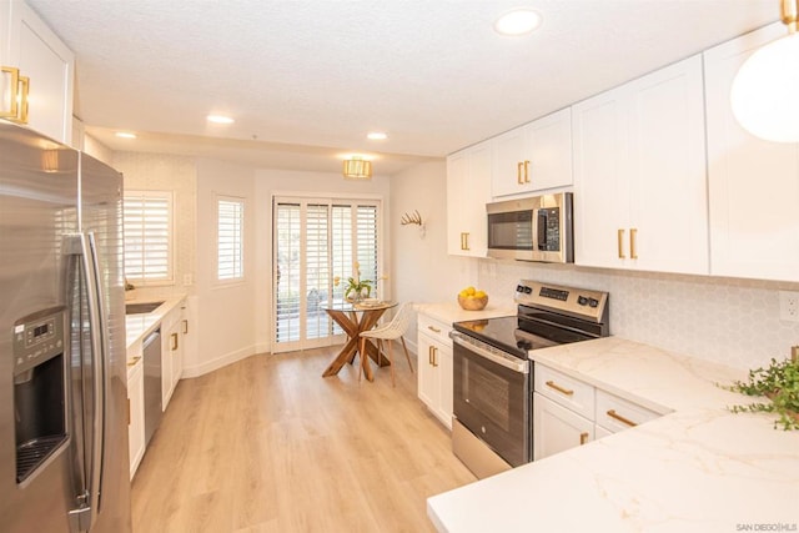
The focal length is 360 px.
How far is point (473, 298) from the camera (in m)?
3.016
